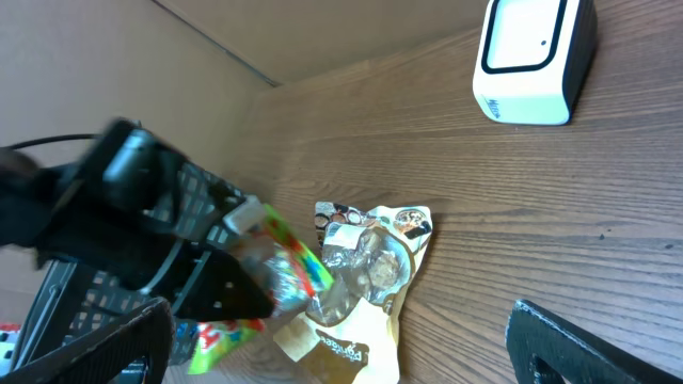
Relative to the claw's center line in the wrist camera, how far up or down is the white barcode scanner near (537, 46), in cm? up 6.1
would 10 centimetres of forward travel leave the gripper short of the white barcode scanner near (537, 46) Yes.
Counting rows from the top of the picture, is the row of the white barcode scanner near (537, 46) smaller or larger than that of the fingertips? Smaller.
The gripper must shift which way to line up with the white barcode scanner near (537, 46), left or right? right
